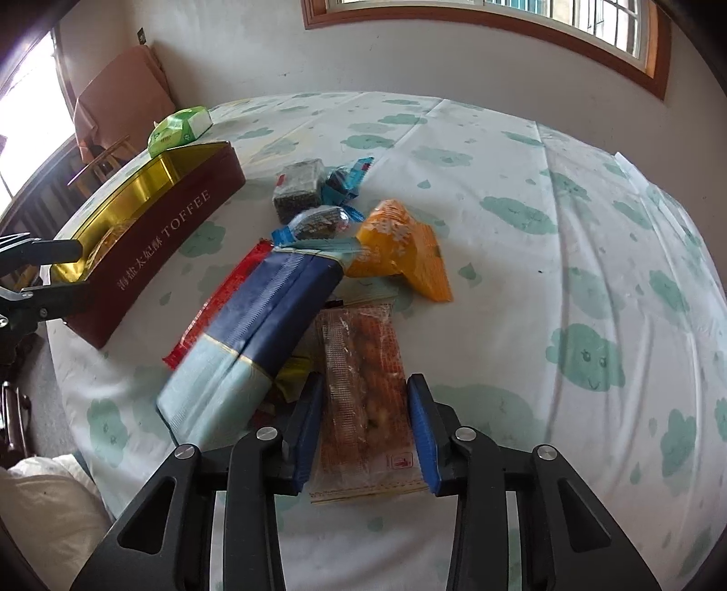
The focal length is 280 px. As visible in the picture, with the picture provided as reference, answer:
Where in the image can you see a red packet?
(218, 300)

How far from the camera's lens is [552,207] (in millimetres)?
208

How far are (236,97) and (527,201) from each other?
1897 mm

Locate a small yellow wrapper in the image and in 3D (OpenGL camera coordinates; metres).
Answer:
(291, 371), at (-0.033, -0.029, -0.122)

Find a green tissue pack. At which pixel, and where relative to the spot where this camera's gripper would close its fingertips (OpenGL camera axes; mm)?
(180,127), offset (-372, 399, -254)

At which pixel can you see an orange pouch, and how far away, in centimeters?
(400,250), 14.8 centimeters

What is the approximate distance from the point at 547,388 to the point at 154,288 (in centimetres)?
29.1

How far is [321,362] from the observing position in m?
0.12

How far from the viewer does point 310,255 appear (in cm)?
13.4

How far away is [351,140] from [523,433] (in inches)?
13.27

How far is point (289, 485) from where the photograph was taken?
0.06 metres

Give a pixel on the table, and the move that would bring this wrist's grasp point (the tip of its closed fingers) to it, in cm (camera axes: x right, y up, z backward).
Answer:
[523, 282], offset (10.4, 5.4, -3.4)

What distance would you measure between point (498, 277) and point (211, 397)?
173 millimetres

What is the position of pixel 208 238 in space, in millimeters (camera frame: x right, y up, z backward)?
(-139, 62, -216)

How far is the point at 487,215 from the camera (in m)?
0.20

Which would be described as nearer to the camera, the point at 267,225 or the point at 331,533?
the point at 331,533

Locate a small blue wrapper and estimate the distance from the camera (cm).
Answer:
[348,179], 19.4 cm

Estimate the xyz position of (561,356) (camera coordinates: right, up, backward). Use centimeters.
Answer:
(11.5, -2.8, -13.2)

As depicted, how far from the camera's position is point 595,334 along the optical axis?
13.6 centimetres

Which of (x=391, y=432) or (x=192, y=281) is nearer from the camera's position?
(x=391, y=432)

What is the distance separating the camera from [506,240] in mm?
185

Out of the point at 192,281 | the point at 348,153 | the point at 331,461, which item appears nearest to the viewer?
the point at 331,461

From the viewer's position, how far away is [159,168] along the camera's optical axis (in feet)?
0.92
